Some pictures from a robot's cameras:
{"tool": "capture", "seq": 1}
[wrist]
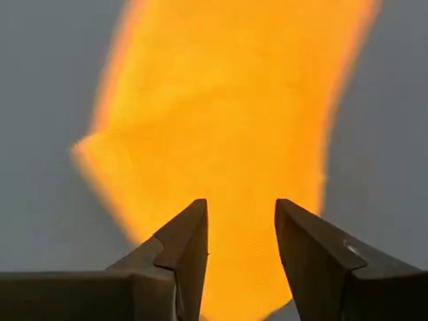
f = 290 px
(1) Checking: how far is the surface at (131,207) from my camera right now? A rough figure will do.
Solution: 9 inches
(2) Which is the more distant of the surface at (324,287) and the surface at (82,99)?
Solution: the surface at (82,99)
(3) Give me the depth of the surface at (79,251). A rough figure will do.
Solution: 8 inches
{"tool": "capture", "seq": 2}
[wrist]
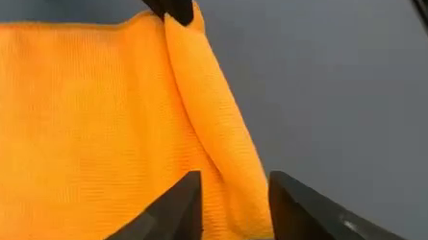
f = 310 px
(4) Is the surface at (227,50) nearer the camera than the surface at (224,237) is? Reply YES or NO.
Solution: NO
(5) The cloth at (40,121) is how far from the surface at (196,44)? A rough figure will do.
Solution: 4 inches
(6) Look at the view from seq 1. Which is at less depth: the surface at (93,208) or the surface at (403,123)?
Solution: the surface at (93,208)
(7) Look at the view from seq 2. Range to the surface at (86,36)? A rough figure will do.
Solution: 7 inches
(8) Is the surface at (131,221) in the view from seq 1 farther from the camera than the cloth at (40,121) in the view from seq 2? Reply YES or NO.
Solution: YES
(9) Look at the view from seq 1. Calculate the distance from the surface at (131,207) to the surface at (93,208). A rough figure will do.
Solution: 1 inch
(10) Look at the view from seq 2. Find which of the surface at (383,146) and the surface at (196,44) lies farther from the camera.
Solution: the surface at (383,146)
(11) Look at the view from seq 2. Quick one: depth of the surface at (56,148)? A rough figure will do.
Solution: 6 inches
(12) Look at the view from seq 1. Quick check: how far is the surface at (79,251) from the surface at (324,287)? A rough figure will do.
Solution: 7 inches
